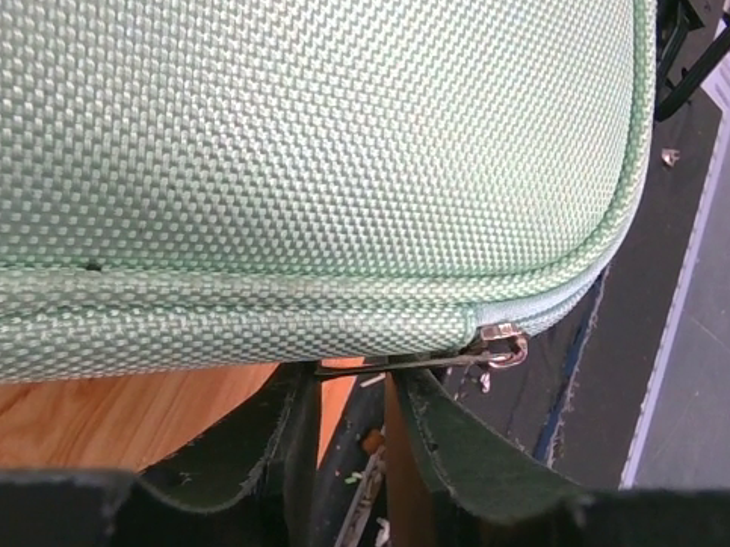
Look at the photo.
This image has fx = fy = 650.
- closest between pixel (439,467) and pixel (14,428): Pixel (439,467).
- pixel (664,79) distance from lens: 12 in.
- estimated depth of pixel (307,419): 4 in.
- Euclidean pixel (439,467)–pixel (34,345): 2 in.
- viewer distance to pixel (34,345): 3 in.
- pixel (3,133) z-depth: 3 in.
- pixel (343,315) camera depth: 4 in.
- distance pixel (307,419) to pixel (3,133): 2 in.
